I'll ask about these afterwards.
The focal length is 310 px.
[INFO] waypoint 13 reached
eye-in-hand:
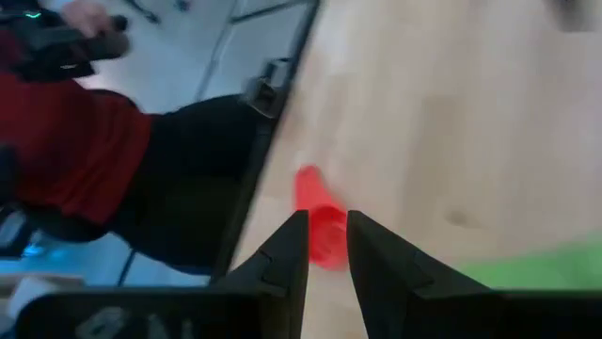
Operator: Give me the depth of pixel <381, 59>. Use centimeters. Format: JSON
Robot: {"answer_cm": 37.9}
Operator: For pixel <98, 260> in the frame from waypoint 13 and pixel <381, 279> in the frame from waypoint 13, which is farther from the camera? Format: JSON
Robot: {"answer": "pixel <98, 260> in the frame from waypoint 13"}
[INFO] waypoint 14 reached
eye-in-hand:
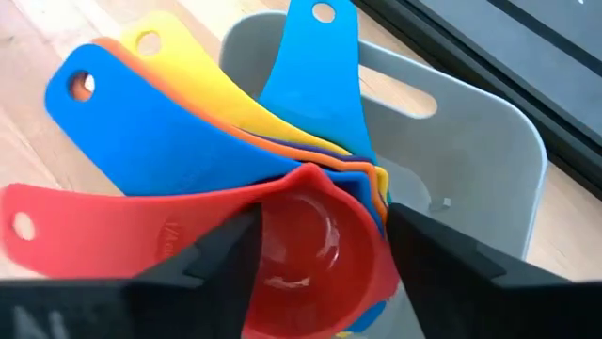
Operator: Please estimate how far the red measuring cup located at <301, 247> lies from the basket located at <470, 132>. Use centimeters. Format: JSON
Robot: {"answer_cm": 9.1}
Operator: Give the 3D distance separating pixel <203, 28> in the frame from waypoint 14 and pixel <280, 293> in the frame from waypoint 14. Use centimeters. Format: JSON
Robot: {"answer_cm": 20.8}
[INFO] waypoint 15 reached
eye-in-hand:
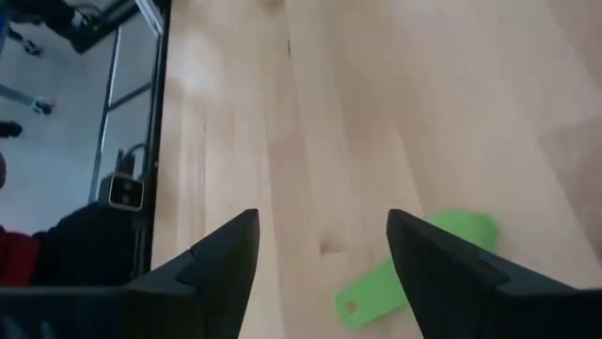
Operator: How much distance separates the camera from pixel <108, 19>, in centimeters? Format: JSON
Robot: {"answer_cm": 67.4}
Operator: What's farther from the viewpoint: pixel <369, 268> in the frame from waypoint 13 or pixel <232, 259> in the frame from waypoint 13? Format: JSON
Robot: {"answer": "pixel <232, 259> in the frame from waypoint 13"}
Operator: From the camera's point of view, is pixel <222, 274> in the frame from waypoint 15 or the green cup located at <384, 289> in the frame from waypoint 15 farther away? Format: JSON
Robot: {"answer": "green cup located at <384, 289> in the frame from waypoint 15"}
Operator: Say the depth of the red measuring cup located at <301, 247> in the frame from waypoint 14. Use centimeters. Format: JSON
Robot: {"answer_cm": 11.2}
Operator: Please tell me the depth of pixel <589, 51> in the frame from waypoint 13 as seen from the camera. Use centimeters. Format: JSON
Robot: {"answer_cm": 25.5}
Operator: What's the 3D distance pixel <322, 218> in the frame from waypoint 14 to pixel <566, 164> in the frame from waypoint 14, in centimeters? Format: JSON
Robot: {"answer_cm": 18.8}
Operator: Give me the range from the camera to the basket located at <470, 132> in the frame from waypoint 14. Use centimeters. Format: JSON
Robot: {"answer_cm": 13.4}
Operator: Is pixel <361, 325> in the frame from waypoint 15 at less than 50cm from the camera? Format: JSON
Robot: {"answer": true}
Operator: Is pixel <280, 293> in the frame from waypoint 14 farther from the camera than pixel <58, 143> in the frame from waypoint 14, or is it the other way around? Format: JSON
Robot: {"answer": "pixel <58, 143> in the frame from waypoint 14"}
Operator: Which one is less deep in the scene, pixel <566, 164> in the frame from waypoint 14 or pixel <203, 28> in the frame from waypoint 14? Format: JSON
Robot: {"answer": "pixel <566, 164> in the frame from waypoint 14"}
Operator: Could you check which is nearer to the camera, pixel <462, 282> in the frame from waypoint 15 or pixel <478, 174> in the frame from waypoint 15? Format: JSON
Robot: {"answer": "pixel <462, 282> in the frame from waypoint 15"}
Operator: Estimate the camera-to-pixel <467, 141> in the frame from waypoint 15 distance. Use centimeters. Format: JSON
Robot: {"answer_cm": 24.9}
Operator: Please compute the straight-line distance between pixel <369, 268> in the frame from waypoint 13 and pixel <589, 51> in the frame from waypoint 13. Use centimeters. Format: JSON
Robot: {"answer_cm": 31.3}
